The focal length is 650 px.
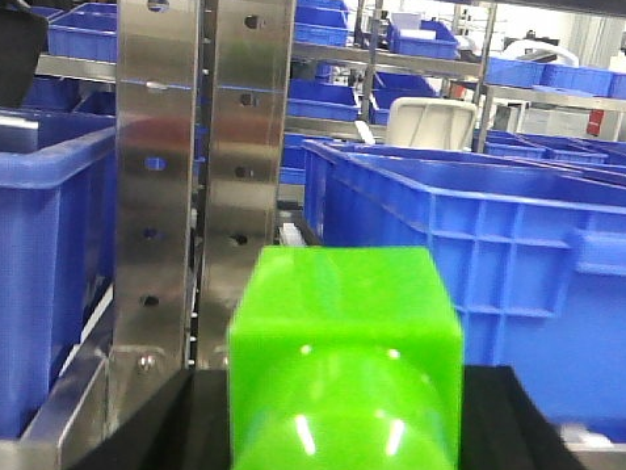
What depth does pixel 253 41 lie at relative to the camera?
393mm

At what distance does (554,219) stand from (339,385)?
373mm

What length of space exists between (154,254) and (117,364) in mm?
81

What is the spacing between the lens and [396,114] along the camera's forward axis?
2696 mm

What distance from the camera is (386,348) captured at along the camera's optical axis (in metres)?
0.09

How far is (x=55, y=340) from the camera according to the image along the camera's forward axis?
387mm

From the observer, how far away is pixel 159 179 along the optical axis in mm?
410

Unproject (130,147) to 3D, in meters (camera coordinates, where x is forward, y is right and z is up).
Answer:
(0.403, -0.112, 0.054)

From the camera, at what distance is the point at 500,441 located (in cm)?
9.4

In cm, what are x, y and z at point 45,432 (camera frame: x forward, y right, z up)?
(36.3, -14.6, -10.8)

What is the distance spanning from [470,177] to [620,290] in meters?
0.42

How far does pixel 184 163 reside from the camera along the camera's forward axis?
0.41m

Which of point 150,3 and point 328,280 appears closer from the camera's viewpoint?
point 328,280

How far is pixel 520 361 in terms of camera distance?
445 millimetres

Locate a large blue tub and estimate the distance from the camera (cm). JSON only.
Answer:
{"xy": [558, 281], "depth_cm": 43.6}

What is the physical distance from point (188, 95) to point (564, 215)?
25.2 cm

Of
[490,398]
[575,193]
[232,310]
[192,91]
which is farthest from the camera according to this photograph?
[575,193]

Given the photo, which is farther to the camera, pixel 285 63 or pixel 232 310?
pixel 232 310
